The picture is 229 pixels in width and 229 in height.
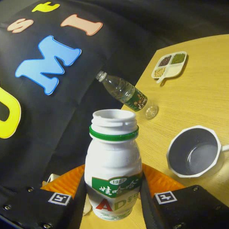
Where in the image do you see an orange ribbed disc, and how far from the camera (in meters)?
(160, 182), 0.090 meters

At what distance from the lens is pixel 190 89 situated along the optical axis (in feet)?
0.992

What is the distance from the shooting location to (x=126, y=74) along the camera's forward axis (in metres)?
0.718

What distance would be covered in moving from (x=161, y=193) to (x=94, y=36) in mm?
874

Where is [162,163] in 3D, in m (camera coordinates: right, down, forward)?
(0.105, 0.124, 0.238)

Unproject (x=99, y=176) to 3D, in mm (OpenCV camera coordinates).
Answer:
(-13, 60, 92)

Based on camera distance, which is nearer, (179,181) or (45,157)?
(179,181)

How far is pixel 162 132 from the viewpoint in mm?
299

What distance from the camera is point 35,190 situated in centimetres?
6.2

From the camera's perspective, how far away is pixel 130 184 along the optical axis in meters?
0.095

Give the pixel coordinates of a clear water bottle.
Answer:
(126, 93)

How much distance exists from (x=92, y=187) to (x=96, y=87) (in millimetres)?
618

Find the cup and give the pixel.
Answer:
(196, 152)

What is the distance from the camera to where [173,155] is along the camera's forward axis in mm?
140

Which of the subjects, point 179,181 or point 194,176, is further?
point 179,181

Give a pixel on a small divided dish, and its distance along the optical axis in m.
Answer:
[170,65], 0.439 m

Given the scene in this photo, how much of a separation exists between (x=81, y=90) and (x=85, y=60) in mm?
210

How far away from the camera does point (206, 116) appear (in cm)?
21.4

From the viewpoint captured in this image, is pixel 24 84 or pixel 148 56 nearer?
pixel 24 84

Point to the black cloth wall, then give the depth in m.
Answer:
(28, 126), 0.530 m

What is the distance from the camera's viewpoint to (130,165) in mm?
95

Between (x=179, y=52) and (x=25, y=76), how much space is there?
0.785 m
